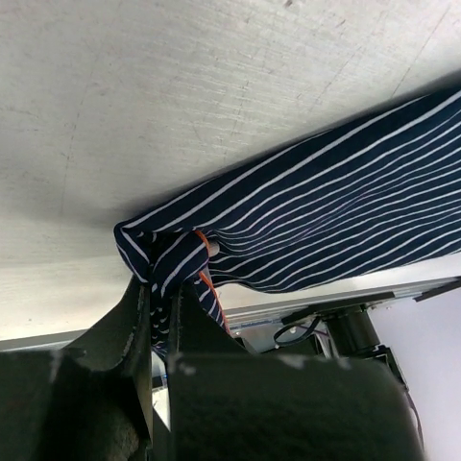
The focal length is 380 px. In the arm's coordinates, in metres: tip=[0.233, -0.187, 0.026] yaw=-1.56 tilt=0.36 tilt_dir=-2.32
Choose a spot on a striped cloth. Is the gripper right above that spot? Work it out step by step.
Striped cloth: at (385, 191)
Where the gripper would land: (158, 239)
Error right in the picture ≈ 0.086 m
Error up in the picture ≈ 0.020 m
Picture right, in the arm's axes = (cos(yaw), sin(yaw)) = (cos(-1.56), sin(-1.56)) = (0.011, -1.000)
Picture up, in the arm's axes = (-sin(yaw), cos(yaw)) = (1.000, 0.011)
Move = error right × picture right + error up × picture up = 0.086 × (0.011, -1.000) + 0.020 × (1.000, 0.011) = (0.021, -0.086) m
Goal = tip + move = (0.233, -0.187) + (0.021, -0.086) = (0.254, -0.273) m
Distance to move = √(0.021² + (-0.086)²) = 0.089 m
Lined up (within 0.02 m)? 0.089 ≥ 0.02, so no
